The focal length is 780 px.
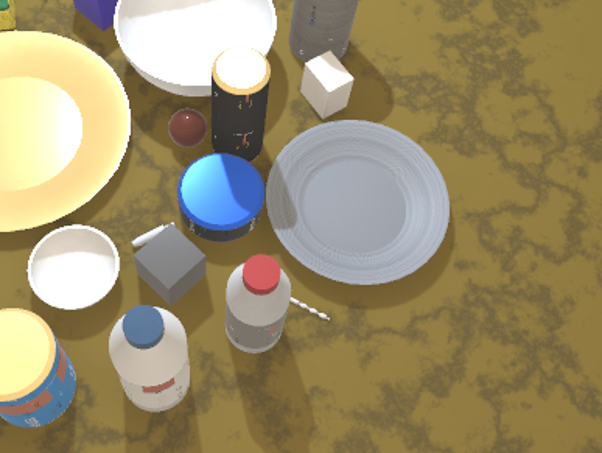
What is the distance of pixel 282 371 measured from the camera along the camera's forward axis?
0.72 metres

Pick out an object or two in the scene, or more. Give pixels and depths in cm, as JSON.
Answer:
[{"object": "plate", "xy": [10, 131], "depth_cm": 79.5}]

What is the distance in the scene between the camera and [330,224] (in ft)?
2.58

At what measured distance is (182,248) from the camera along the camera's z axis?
28.08 inches

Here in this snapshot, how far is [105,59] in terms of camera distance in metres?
0.85

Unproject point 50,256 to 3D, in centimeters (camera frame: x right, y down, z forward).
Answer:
(-24.0, 2.8, 73.6)

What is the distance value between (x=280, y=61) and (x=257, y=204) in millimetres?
202

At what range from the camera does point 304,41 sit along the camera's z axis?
83.8 cm

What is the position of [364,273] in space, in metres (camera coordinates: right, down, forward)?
(0.060, 0.045, 0.755)

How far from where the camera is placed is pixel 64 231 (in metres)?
0.73

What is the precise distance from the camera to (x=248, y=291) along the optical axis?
627 millimetres

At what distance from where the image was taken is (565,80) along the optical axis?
89.8cm
